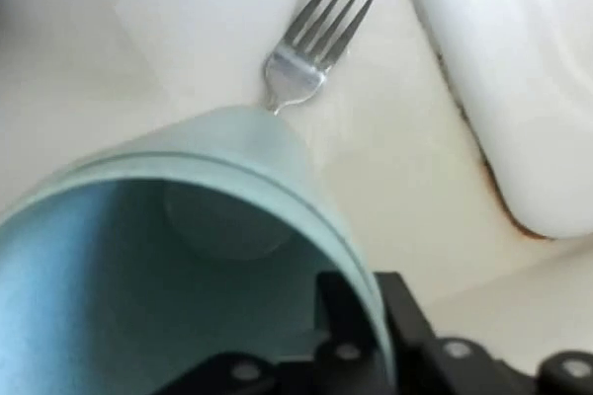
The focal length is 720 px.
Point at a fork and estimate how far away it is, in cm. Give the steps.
Pixel: (311, 45)
Edge pixels: (287, 29), (335, 61)
Size in the image = sqrt((335 - 287)^2 + (61 - 29)^2) = 58 px
Physical size ≈ 2.7 cm
Distance from the camera = focal length * physical size / size in the image = 720 * 2.7 / 58 = 33.5 cm
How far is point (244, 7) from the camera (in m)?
0.336
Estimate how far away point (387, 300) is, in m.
0.152
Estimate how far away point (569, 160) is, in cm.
34.0
